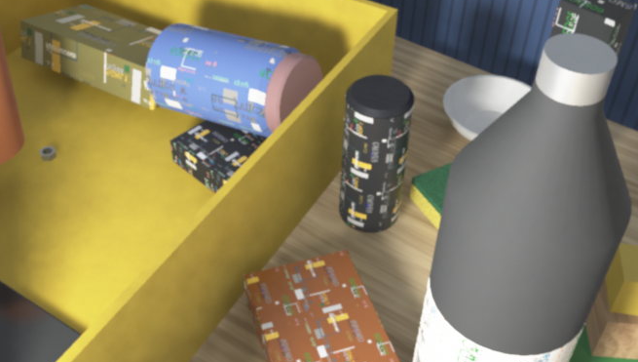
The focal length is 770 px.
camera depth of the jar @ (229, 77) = 65.1 cm
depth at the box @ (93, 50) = 74.0 cm
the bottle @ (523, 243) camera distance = 34.2 cm
